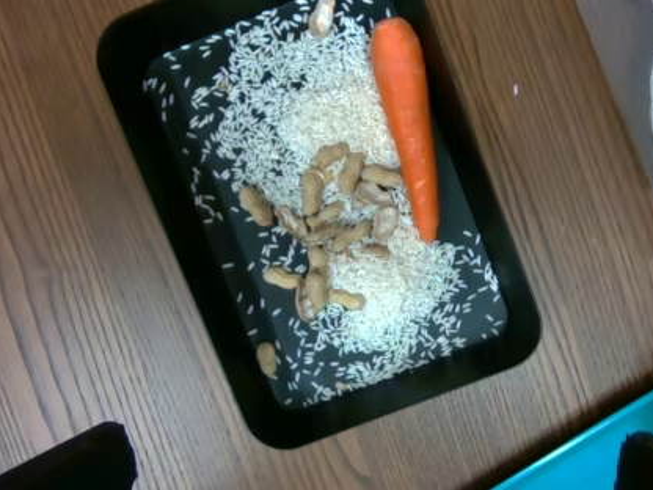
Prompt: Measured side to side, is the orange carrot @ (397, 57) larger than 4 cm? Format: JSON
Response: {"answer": false}

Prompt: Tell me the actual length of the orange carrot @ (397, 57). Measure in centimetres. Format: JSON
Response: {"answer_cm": 13.1}

